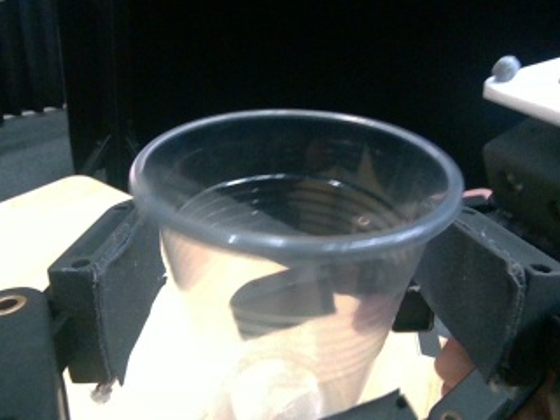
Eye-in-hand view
Input: From this vantage point, how far off is pixel x=378, y=27?
Output: 873 mm
Input: Tell me the distance from the viewpoint to pixel x=419, y=112.
Output: 895 mm
Input: Between pixel x=158, y=70 and pixel x=289, y=371, which is further from where the shot was taken?
Output: pixel x=158, y=70
Input: Is the gap between the camera and pixel x=90, y=67 smaller than 580 mm? Write 1 for yes and 0 for no.
Output: 0
Input: Depth of pixel x=203, y=76 from the viewer?
Output: 1134 mm
Input: In this image, is pixel x=219, y=72 over 500 mm away from the camera? Write 1 for yes and 0 for no.
Output: 1
